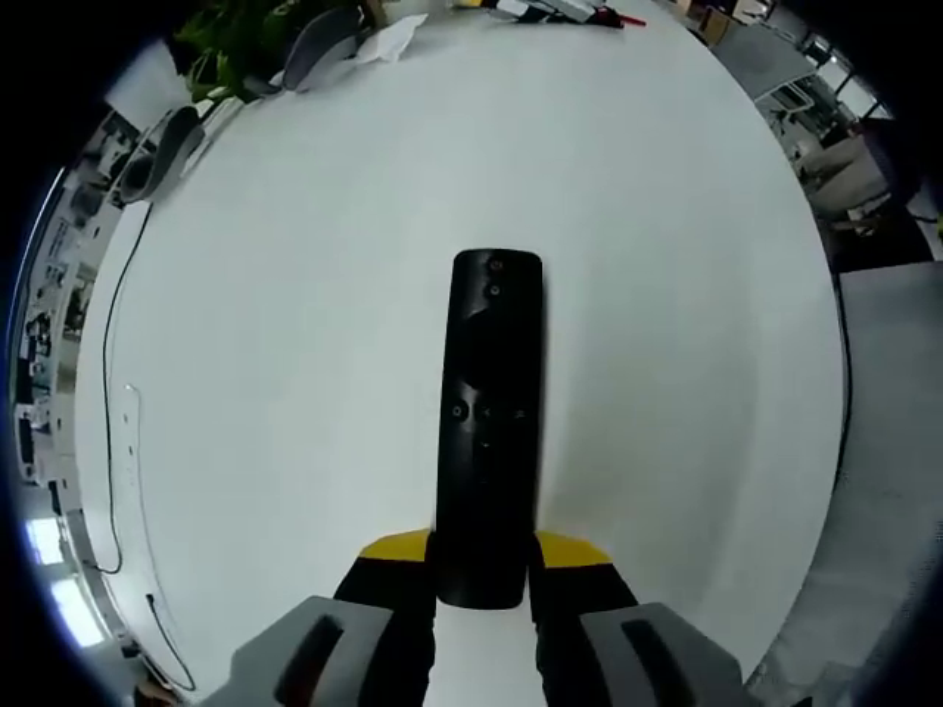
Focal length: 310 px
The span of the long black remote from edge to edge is 3.6 cm.
